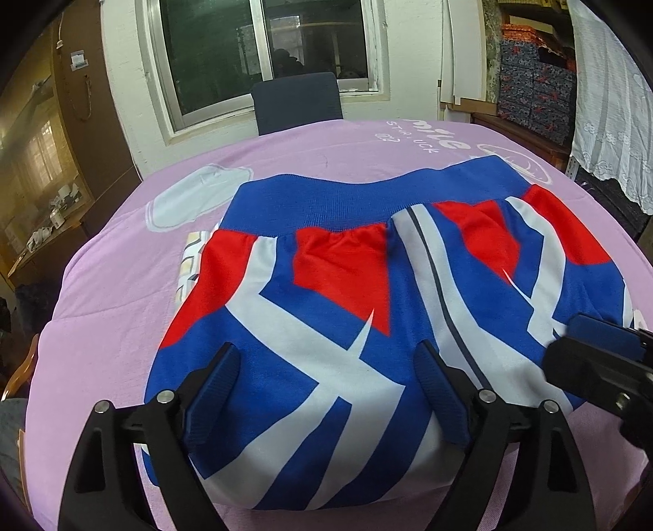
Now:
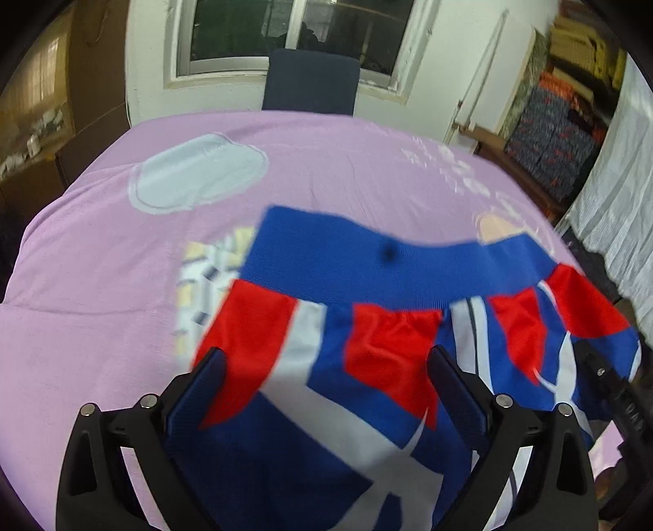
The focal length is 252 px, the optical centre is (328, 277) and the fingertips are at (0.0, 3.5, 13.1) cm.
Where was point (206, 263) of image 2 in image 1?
[200, 243]
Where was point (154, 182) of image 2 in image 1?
[165, 211]
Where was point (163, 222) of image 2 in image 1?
[174, 235]
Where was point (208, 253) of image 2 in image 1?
[201, 237]
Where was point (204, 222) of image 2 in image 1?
[203, 226]
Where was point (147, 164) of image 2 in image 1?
[157, 199]
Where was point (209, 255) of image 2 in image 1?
[202, 238]
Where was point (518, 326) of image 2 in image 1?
[476, 226]
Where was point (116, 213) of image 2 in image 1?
[138, 238]
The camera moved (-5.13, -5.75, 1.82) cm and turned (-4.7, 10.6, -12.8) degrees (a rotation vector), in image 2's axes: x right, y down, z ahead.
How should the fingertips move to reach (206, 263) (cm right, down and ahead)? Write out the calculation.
Match in image 1: (200, 243)
Lens distortion: too large to triangulate
Depth by eye: about 14.0 cm
Right of the camera: about -7.4 cm
Down from the camera: about -0.9 cm
From the fingertips = (right, down, depth) - fingertips = (-7.4, -0.9, 14.0) - (0.0, 3.5, 13.1) = (-7.4, -4.4, 0.9) cm
Between the fingers? no
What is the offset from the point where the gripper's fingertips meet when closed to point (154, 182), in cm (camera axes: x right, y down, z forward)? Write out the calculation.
Match in image 1: (165, 211)
Lens distortion: too large to triangulate
Depth by eye: about 20.0 cm
Right of the camera: about -17.8 cm
Down from the camera: about -9.8 cm
From the fingertips = (right, down, depth) - fingertips = (-17.8, -9.8, 20.0) - (0.0, 3.5, 13.1) = (-17.8, -13.3, 6.9) cm
Between the fingers? no
